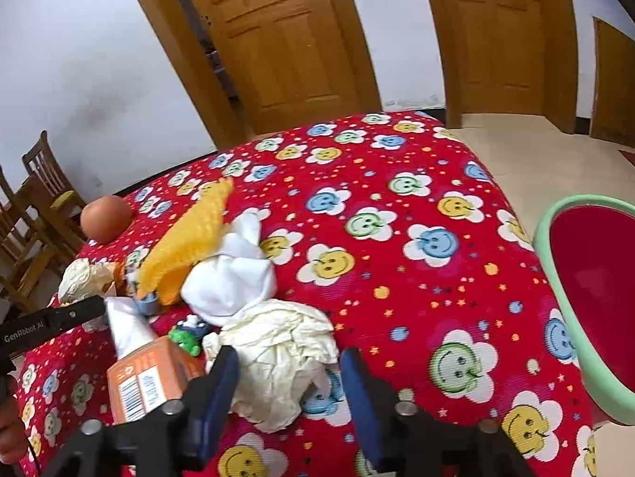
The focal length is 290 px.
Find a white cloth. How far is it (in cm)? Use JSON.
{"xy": [283, 343], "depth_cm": 12.8}
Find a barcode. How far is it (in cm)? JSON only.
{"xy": [132, 405], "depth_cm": 11.2}
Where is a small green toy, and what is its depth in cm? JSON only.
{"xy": [184, 336], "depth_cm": 17.6}
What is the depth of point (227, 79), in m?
1.557
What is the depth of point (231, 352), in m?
0.111
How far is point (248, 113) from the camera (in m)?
1.690
